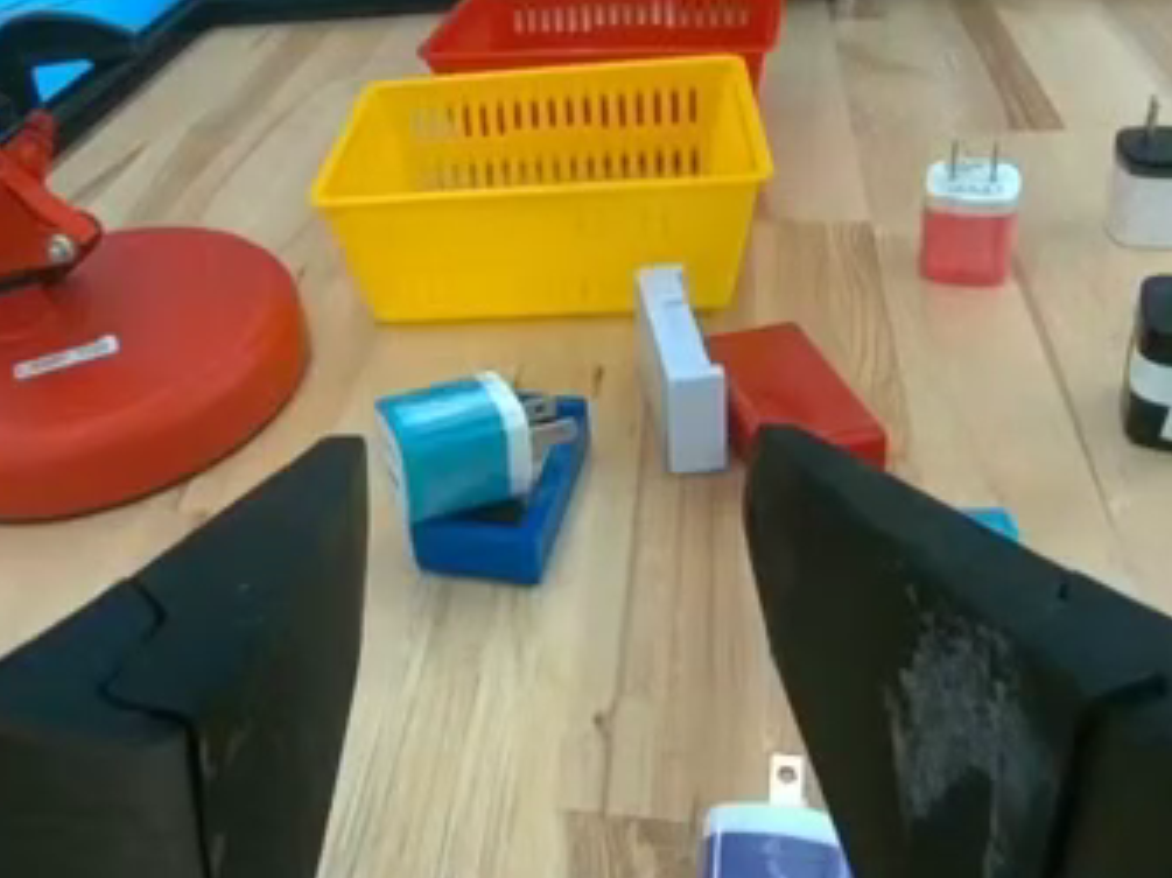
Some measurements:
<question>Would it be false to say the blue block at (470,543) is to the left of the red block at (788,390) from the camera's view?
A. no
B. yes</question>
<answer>A.</answer>
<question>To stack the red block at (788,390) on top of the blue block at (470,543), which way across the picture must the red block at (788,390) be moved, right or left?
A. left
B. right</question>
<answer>A.</answer>
